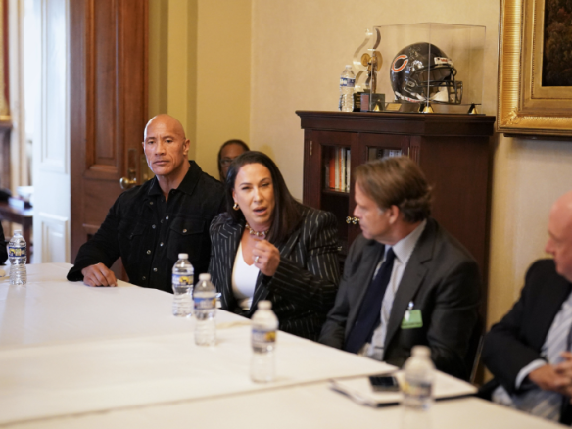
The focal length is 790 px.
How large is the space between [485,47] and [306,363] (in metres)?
2.39

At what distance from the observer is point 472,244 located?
3.97 m

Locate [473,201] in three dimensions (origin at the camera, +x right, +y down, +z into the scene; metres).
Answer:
(0.95, -0.07, 3.96)

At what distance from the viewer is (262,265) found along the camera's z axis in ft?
9.92

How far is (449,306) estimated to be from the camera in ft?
8.28

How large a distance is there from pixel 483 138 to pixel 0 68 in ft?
23.2

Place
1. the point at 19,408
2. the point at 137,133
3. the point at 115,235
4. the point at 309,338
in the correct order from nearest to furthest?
the point at 19,408 < the point at 309,338 < the point at 115,235 < the point at 137,133

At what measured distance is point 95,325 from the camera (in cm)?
276

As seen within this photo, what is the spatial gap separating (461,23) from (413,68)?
1.32 feet

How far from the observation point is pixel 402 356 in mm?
2546

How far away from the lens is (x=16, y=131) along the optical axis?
31.2 ft

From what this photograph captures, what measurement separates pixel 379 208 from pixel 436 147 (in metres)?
1.30

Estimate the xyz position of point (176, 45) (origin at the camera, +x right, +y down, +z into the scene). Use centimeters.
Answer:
(-77, -120, 559)

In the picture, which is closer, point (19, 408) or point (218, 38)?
point (19, 408)

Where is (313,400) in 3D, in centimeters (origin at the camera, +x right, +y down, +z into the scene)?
(7, 46, 197)

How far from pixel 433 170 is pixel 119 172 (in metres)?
2.35

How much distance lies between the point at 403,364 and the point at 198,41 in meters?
3.75

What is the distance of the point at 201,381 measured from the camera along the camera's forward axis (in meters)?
2.11

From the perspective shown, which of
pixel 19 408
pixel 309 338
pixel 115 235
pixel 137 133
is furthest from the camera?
pixel 137 133

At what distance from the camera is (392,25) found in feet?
14.0

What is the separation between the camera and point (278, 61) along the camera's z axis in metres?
5.61

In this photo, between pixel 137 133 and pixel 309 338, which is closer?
pixel 309 338

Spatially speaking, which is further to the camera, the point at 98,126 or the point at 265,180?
the point at 98,126
